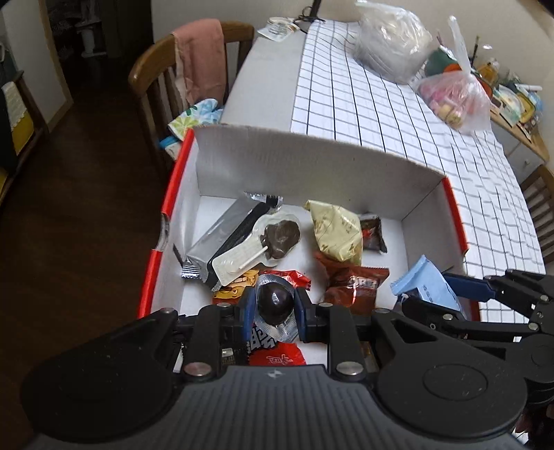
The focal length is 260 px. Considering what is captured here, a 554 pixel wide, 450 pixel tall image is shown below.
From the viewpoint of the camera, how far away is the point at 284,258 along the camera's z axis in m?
0.28

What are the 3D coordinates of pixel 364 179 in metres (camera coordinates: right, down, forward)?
(0.098, -0.056, 0.268)

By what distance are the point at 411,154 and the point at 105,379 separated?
19.80 inches

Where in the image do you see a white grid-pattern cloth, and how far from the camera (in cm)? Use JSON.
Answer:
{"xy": [398, 114], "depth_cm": 47.4}

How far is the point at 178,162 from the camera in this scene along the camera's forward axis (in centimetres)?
19.0

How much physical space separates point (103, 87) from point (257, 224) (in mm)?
2101

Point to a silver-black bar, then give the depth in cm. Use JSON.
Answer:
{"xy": [221, 238], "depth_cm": 24.3}

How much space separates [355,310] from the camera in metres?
0.21

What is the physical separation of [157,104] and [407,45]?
0.64m

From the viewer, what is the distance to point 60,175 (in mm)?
1058

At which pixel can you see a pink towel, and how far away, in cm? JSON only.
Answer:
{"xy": [199, 58], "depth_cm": 55.4}

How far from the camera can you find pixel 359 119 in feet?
1.42

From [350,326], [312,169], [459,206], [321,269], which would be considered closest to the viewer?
[350,326]

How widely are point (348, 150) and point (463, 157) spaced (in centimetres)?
43.3

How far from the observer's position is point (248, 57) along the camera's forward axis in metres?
0.49

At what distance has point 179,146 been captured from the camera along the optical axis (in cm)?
62.5

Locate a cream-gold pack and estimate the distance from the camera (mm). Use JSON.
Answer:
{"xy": [337, 230], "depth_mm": 256}

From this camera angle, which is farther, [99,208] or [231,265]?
[99,208]

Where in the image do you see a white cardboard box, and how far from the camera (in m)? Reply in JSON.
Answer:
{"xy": [311, 162], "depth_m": 0.252}

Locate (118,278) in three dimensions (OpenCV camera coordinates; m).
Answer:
(-0.628, 0.194, 0.896)

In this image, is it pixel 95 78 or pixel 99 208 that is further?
pixel 95 78

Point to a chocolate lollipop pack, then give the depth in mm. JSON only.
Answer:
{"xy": [262, 242], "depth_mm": 251}

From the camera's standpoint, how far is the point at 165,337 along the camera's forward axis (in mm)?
77
